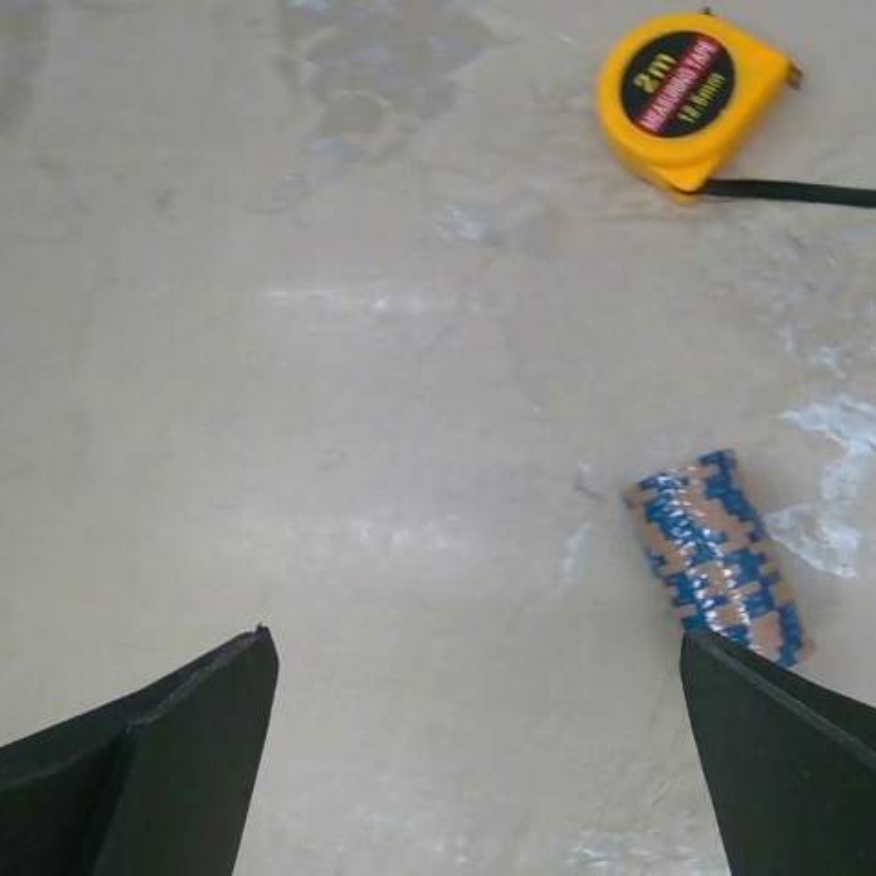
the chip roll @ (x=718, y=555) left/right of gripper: Right
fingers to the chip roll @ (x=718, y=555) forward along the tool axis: 6.8 centimetres
